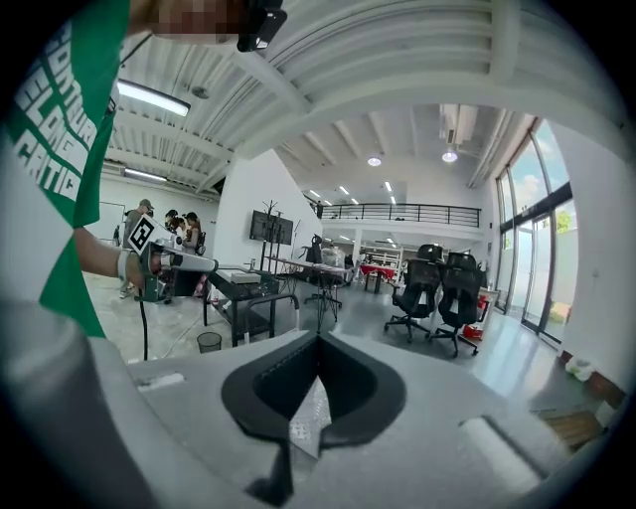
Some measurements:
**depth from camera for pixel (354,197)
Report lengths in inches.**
303.6 inches or so.

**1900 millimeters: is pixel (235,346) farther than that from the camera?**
Nope

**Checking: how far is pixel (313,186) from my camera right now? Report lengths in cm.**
Roughly 781.0 centimeters from the viewpoint.

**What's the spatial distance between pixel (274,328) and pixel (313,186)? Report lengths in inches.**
I get 308.0 inches.

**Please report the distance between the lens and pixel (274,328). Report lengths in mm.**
1582 millimeters, roughly.

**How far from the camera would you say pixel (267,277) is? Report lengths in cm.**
About 147.9 centimeters.

